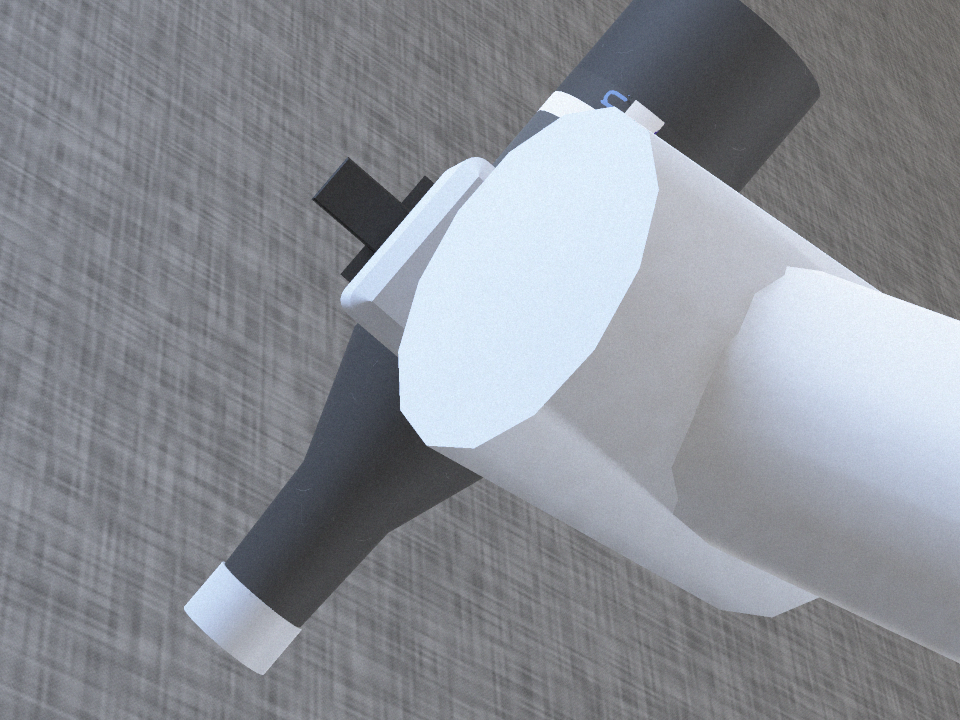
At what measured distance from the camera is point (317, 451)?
62.7cm

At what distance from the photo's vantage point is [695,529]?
35.4cm

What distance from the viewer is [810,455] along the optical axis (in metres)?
0.326

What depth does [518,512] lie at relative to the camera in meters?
1.182

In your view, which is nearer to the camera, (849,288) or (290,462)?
(849,288)

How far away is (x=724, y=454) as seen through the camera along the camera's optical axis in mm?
337

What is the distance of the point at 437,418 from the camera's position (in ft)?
1.167

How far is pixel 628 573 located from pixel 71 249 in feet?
1.206

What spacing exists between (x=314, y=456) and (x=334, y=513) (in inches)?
0.71

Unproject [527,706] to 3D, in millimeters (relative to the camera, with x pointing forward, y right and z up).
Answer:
(1084, 23, -170)

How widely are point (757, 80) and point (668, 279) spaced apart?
0.296 metres

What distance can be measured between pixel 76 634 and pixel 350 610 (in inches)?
6.63

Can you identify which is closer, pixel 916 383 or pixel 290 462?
pixel 916 383

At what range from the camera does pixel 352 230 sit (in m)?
0.556

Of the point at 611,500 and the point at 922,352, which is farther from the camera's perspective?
the point at 611,500

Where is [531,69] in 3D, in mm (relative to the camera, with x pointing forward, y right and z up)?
(1525, 36, 200)

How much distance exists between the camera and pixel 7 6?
3.714ft

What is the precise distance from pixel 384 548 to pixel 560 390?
29.73 inches

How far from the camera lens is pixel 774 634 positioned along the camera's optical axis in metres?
1.294

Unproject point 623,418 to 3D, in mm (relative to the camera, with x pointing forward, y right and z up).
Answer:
(338, 22, -9)

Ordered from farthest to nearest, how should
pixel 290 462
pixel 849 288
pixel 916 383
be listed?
pixel 290 462
pixel 849 288
pixel 916 383

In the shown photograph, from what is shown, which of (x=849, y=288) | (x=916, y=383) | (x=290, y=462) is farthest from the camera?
(x=290, y=462)

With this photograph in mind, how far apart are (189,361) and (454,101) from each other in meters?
0.411
